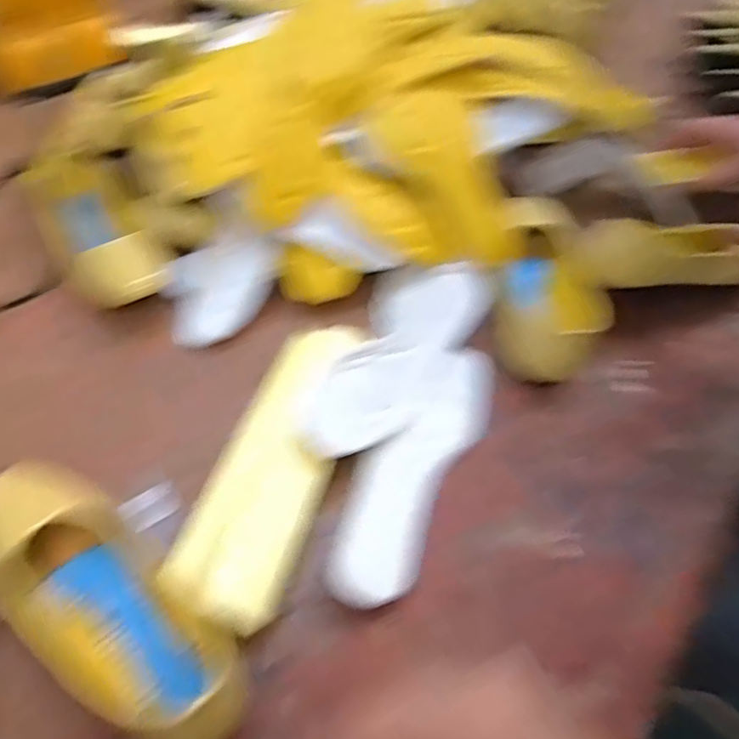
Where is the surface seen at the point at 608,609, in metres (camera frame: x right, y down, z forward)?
(0.166, 0.164, 0.499)

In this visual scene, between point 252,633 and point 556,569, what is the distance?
0.763 ft

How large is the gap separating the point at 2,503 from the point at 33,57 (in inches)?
26.03

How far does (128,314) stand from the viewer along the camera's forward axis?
0.582 meters

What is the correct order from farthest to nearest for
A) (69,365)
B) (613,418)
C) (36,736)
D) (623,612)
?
(613,418), (69,365), (623,612), (36,736)

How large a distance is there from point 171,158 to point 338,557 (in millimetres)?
418

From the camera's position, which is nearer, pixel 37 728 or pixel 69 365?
pixel 37 728

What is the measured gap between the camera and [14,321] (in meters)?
0.555

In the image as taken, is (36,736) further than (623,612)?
No

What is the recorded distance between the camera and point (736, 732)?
953mm

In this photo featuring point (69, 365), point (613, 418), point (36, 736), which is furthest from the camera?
point (613, 418)

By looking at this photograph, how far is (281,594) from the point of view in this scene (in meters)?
0.459

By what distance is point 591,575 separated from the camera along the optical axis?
51.6 cm

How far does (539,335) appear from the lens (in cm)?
61.3

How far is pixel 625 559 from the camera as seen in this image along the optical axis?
0.522 m

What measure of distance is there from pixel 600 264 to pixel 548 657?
13.48 inches

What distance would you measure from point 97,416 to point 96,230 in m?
0.214

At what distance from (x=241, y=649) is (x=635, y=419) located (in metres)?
0.392

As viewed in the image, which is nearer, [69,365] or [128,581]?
[128,581]

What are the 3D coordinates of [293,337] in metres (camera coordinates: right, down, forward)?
(-0.073, -0.034, 0.596)

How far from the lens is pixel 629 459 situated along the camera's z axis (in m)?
0.581

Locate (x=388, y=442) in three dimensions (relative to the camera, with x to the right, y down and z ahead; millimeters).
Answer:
(13, 57, 549)

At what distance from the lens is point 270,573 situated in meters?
0.461
